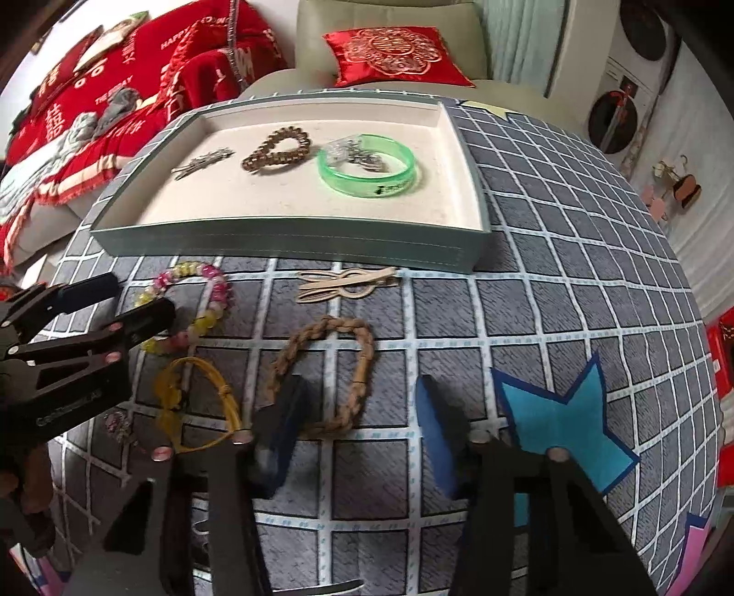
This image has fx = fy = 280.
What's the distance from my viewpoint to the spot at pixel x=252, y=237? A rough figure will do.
Depth: 6 in.
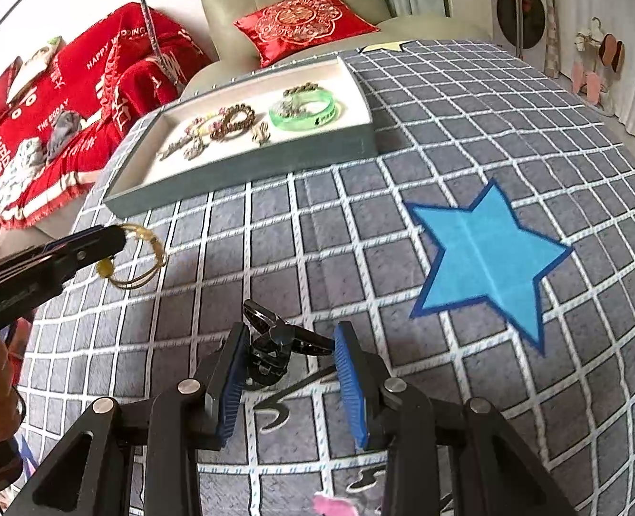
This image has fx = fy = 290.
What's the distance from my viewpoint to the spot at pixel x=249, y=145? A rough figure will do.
Depth: 11 in.
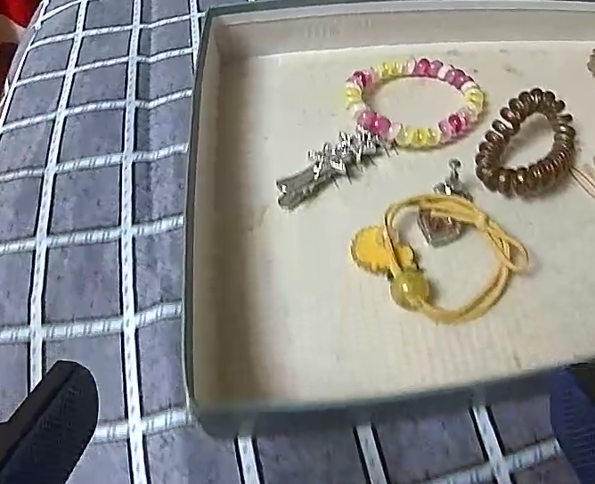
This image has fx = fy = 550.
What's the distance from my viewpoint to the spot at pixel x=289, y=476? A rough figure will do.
Depth: 7 in.
